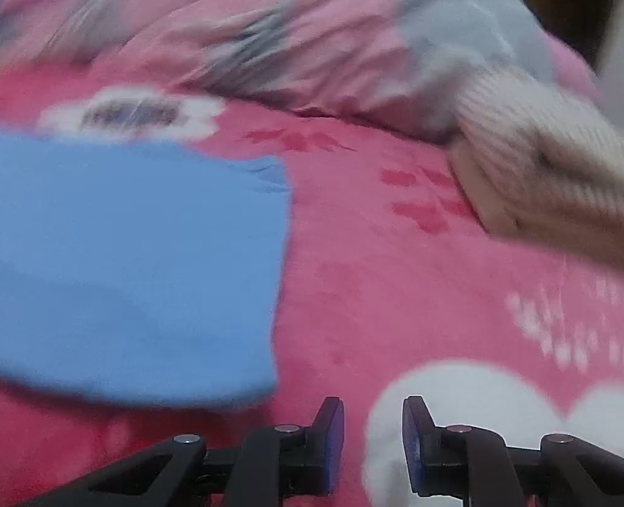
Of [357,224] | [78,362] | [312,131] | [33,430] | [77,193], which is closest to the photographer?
[33,430]

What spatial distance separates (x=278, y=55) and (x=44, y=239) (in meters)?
0.471

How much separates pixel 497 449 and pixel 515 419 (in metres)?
0.131

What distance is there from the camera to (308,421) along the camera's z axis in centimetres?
17.7

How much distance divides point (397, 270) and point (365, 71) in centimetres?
42.8

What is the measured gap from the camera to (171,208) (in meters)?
0.302

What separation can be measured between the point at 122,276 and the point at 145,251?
1.05 inches

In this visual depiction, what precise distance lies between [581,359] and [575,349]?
0.034 ft

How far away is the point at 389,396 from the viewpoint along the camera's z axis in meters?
0.196

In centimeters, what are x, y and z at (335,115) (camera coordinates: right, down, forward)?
(3.0, -19.9, 64.7)

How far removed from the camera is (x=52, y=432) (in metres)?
0.150

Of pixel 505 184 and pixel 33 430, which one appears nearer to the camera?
pixel 33 430

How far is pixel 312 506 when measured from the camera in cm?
15.7

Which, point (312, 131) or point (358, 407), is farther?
point (312, 131)

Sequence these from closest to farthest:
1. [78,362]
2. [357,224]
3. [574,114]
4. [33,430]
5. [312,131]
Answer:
[33,430] → [78,362] → [357,224] → [574,114] → [312,131]

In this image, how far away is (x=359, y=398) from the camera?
7.58 inches

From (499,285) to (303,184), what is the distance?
195mm

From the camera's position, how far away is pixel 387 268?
0.986 feet

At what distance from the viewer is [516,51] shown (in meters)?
0.608

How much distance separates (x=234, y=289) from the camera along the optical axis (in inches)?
9.35

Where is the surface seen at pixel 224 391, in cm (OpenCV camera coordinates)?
(-3.4, 5.2, 16.9)

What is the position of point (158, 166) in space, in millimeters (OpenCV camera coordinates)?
(-125, -71, 357)

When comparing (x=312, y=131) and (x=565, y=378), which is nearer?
(x=565, y=378)
